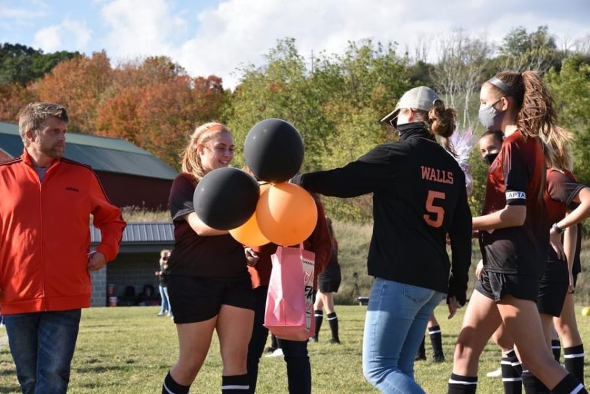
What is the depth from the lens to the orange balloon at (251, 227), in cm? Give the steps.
Edges: (253, 212), (269, 242)
Real size parallel to the image plane ≈ 19.9 cm
Size in pixels = √((269 - 253)² + (242 - 212)²) = 34 px
Focal length ≈ 830 px
Depth = focal length × real size / size in pixels = 830 × 19.9 / 34 = 485.8 cm
